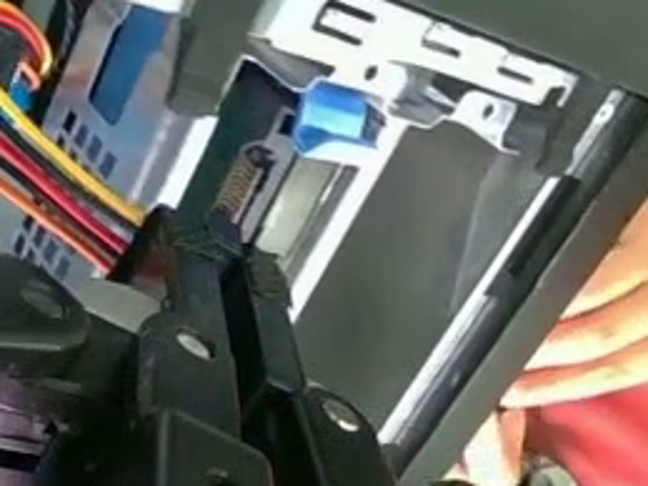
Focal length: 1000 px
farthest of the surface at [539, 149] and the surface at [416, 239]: the surface at [416, 239]
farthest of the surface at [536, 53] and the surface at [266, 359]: the surface at [536, 53]
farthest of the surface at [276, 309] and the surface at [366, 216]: the surface at [366, 216]
